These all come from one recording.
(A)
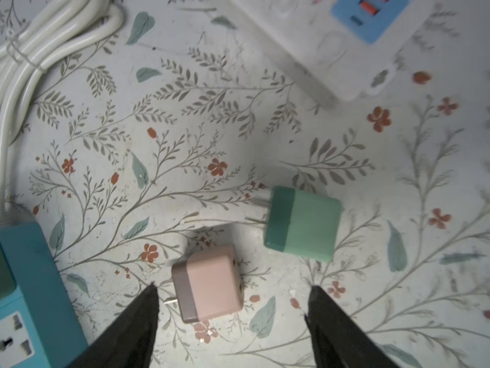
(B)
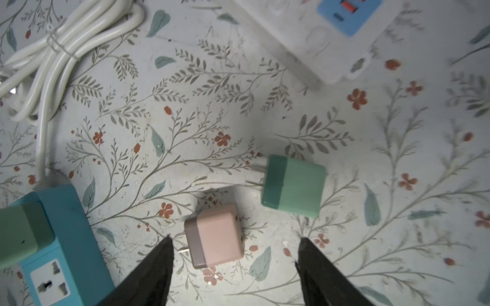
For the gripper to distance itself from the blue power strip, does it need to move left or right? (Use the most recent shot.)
Left
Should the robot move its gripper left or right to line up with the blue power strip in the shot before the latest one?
Right
